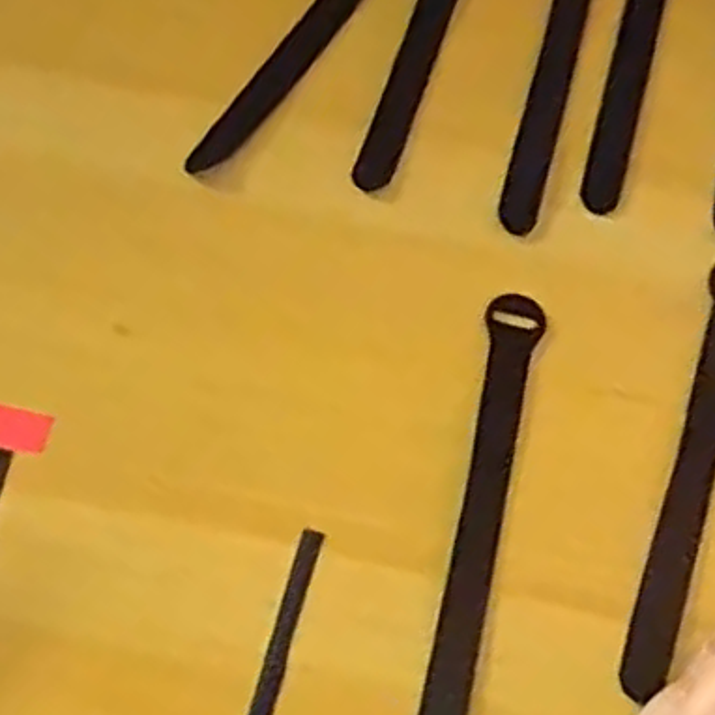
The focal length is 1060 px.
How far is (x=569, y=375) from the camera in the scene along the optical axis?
47.2cm

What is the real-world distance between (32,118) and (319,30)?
0.490 feet

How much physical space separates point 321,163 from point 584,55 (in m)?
0.14

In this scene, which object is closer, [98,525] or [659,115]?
[98,525]

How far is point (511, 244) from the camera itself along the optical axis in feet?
1.61

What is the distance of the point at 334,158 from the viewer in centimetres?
50.7

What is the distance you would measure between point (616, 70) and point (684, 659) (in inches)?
10.97

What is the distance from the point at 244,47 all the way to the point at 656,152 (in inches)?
8.12

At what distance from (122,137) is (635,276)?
0.25 m

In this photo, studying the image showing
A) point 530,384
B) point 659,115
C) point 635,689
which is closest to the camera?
point 635,689

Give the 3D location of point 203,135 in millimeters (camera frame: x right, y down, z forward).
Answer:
(-76, -108, 511)

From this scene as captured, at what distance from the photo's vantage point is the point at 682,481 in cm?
45.8

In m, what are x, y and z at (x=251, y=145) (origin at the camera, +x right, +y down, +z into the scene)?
(-0.052, -0.104, 0.514)

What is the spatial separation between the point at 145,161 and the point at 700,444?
0.933 feet

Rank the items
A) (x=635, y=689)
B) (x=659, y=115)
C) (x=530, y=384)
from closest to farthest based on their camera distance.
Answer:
(x=635, y=689), (x=530, y=384), (x=659, y=115)

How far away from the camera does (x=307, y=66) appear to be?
1.735ft

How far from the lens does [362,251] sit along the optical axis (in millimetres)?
491

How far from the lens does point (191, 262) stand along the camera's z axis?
1.606 ft

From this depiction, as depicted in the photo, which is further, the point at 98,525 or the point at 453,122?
the point at 453,122

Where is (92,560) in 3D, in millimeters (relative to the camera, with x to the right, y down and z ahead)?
(-115, 88, 448)

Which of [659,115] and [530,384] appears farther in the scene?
[659,115]

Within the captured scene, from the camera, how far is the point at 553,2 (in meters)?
0.54

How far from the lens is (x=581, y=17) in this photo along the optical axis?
1.759 feet
